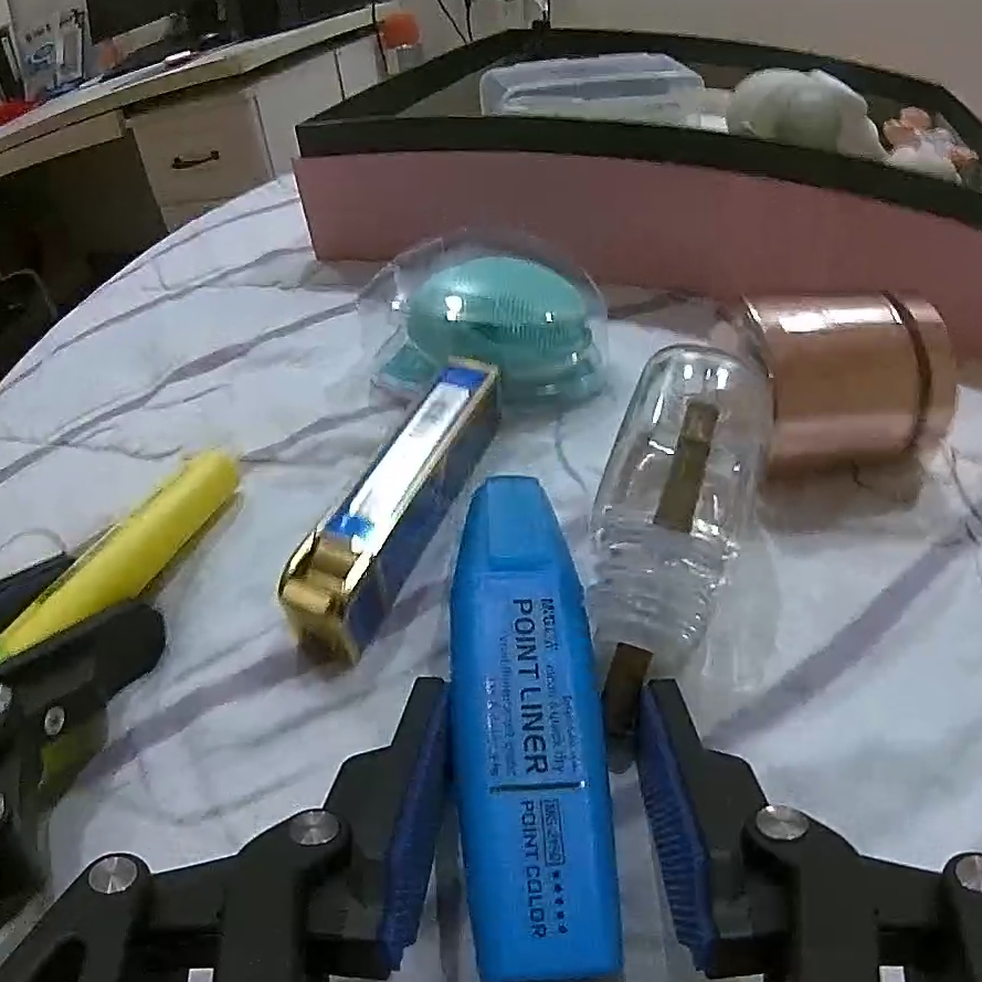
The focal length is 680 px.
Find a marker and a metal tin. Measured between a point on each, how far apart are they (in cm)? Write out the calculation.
Marker: at (534, 746), depth: about 10.0 cm
Metal tin: at (848, 381), depth: about 13.5 cm
Offset in the image plane: about 9.4 cm
Depth offset = 13.5 - 10.0 = 3.5 cm
Total distance = sqrt(offset in the image plane^2 + depth offset^2) = sqrt(9.4^2 + 3.5^2) = 10.0 cm
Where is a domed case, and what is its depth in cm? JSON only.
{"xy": [495, 320], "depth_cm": 16.7}
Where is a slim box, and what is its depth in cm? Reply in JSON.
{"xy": [396, 508], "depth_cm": 13.7}
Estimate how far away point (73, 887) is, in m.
0.059
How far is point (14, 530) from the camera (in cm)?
15.8
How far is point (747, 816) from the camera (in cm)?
8.0
